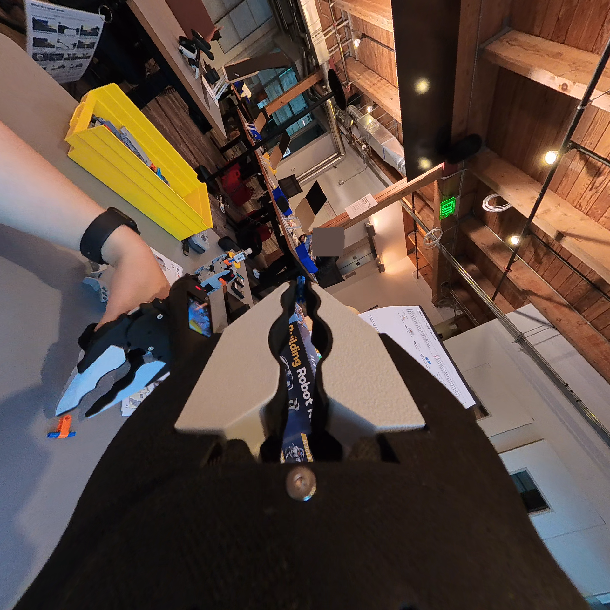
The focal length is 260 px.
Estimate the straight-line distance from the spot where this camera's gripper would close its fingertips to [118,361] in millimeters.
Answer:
243

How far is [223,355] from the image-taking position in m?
0.09

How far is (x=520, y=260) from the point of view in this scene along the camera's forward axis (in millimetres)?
3843

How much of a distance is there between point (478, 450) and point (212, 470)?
0.06 m

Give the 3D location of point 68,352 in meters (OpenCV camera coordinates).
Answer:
(-0.302, 0.061, 0.327)

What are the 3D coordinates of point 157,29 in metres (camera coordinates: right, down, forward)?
(-0.730, -1.366, 1.268)

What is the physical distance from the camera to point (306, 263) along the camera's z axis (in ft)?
8.74

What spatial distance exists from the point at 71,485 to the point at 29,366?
137mm

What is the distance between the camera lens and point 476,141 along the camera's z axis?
119.17 inches

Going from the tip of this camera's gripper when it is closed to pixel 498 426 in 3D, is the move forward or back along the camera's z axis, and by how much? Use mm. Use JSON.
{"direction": "forward", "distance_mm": 3451}

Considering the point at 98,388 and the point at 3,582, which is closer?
the point at 3,582

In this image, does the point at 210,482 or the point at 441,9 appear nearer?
the point at 210,482

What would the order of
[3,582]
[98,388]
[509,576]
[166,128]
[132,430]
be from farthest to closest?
1. [166,128]
2. [98,388]
3. [3,582]
4. [132,430]
5. [509,576]

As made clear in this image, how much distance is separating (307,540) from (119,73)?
8.253ft

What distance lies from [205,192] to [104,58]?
5.207 feet

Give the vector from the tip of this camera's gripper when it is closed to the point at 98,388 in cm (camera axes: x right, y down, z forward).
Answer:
(-27.2, 12.3, 18.5)

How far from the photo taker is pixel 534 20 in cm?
221.7

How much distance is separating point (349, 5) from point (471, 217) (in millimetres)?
4003

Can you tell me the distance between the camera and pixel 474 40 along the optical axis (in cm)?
245.9

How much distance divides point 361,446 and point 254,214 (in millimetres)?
3837

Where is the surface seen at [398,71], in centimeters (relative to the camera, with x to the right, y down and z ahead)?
(91.4, -227.5, 249.2)

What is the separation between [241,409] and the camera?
0.224 feet

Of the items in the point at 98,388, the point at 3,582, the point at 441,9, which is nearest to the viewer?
the point at 3,582

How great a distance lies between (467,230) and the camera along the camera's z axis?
4.38 metres

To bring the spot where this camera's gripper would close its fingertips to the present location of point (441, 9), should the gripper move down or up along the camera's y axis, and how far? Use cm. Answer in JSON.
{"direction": "up", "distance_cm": 253.4}

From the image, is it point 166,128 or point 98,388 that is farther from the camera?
point 166,128

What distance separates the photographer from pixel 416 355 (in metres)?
0.61
